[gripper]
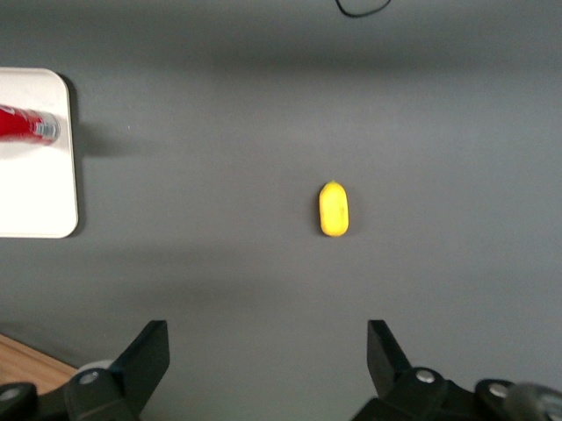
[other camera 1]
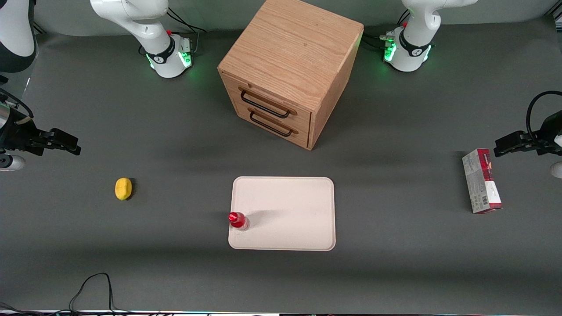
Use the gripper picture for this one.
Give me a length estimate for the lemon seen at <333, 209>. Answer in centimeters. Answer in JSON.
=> {"result_cm": 8.7}
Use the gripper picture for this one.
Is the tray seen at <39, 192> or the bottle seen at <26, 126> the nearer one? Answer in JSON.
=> {"result": "bottle"}
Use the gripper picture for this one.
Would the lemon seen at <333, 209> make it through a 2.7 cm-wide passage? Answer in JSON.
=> {"result": false}
